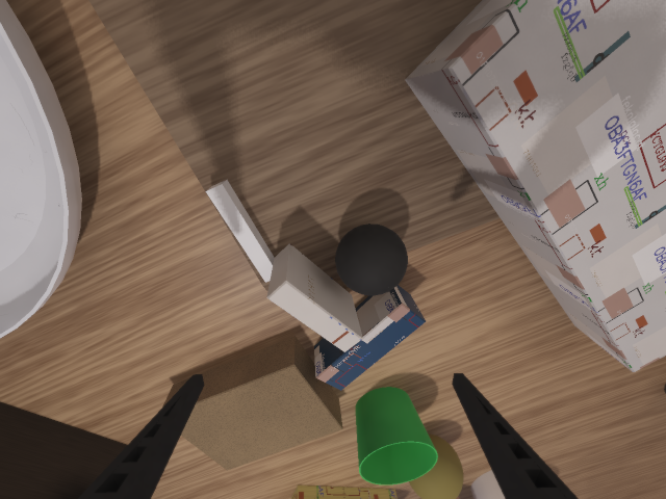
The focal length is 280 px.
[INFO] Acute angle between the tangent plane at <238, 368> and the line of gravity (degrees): 0°
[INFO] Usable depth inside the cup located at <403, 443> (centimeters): 4.9 cm
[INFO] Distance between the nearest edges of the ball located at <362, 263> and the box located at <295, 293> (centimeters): 1.2 cm
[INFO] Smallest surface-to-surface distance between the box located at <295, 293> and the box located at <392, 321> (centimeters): 1.3 cm
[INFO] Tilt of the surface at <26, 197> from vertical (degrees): 90°
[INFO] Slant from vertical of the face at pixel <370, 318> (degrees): 0°
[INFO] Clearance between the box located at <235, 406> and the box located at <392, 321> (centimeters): 0.8 cm
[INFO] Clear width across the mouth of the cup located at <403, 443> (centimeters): 6.4 cm
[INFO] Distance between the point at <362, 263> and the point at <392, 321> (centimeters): 5.8 cm
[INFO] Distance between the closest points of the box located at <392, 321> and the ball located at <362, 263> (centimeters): 1.4 cm
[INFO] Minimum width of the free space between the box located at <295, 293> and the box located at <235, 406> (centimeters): 4.3 cm
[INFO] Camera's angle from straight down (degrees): 28°
